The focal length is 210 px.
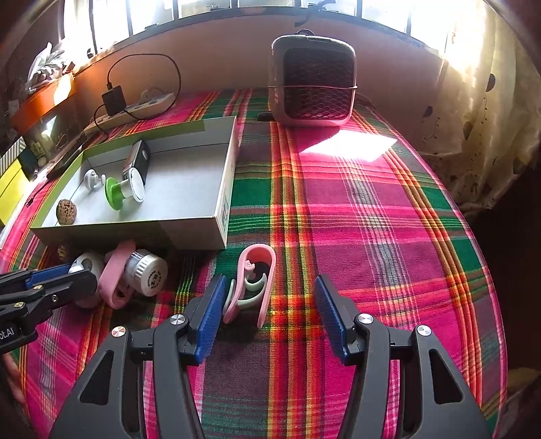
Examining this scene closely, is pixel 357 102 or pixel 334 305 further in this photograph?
pixel 357 102

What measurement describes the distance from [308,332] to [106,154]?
0.316 m

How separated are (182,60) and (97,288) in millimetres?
510

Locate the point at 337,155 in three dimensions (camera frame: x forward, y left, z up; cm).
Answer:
(21.7, -7.8, 8.0)

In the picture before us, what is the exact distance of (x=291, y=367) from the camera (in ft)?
0.309

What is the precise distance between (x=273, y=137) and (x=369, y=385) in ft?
0.832

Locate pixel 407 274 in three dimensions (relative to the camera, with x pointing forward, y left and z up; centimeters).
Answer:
(12.6, -10.3, -3.5)

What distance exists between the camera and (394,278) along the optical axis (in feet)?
0.409

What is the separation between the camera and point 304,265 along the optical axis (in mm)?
134

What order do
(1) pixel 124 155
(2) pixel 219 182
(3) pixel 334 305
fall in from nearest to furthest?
(3) pixel 334 305
(2) pixel 219 182
(1) pixel 124 155

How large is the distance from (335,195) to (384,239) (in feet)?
0.192

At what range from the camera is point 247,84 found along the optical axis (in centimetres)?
40.8

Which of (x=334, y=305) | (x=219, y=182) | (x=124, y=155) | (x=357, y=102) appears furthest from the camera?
(x=357, y=102)

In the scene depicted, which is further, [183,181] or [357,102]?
[357,102]

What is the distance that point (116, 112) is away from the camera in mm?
333

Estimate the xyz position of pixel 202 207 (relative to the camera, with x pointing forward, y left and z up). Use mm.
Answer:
(166, 55, 16)

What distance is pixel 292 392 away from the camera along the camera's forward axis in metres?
0.085

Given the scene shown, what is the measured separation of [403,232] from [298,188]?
0.101 meters

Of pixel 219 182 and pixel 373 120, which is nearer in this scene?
pixel 219 182

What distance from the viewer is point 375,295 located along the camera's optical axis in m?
0.118

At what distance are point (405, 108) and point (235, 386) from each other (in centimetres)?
64.7

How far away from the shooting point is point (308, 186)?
18.4 cm

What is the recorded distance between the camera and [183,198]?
174 mm
